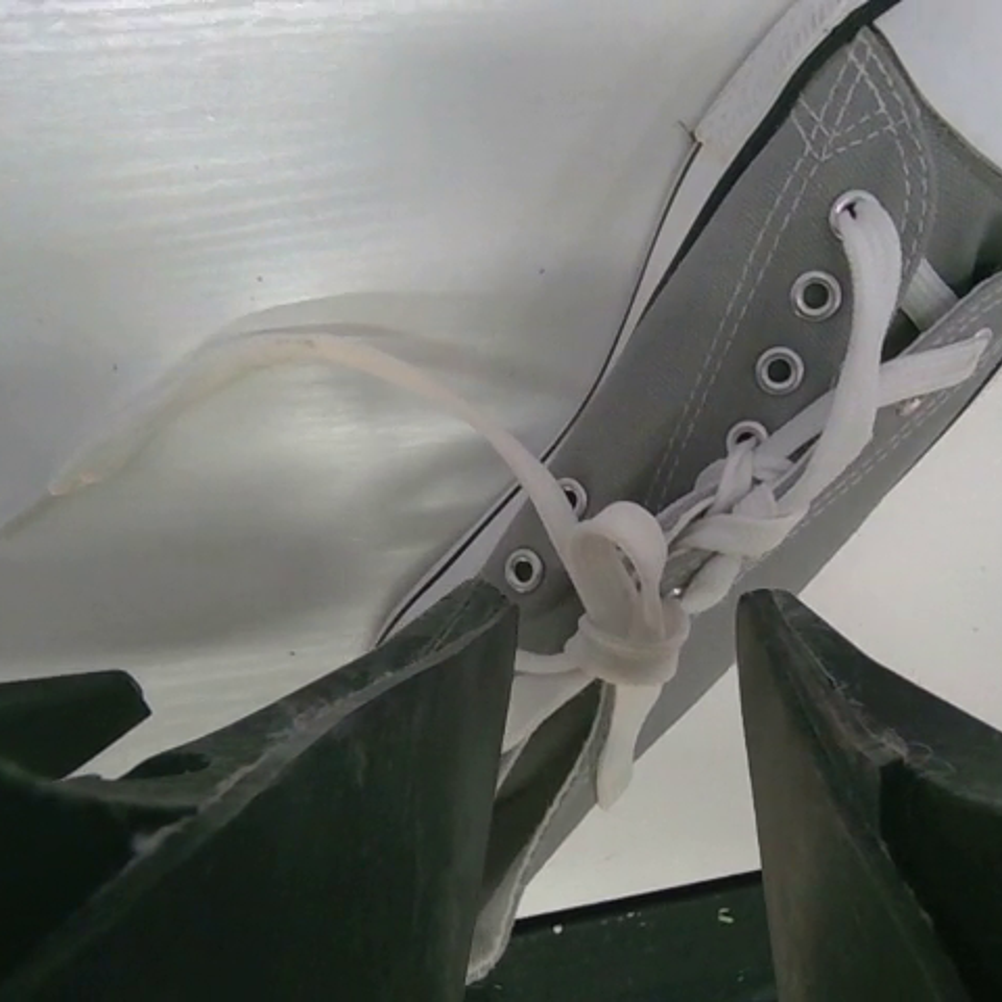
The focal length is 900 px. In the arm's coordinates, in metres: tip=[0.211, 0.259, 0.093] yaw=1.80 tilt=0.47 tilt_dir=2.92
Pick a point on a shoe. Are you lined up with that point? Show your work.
Shoe: pixel (863, 259)
Where the gripper would land: (609, 572)
Offset right in the picture ≈ 0.049 m
Offset up in the picture ≈ 0.050 m
Picture right, in the arm's axes = (cos(yaw), sin(yaw)) = (cos(1.80), sin(1.80)) = (-0.227, 0.974)
Picture up, in the arm's axes = (-sin(yaw), cos(yaw)) = (-0.974, -0.227)
Move = offset right × picture right + offset up × picture up = 0.049 × (-0.227, 0.974) + 0.050 × (-0.974, -0.227) = (-0.060, 0.036) m
New position = tip + move = (0.211, 0.259) + (-0.060, 0.036) = (0.151, 0.295) m
Length of the move = √((-0.060)² + 0.036²) = 0.070 m
Lined up (within 0.02 m)? 0.070 ≥ 0.02, so no
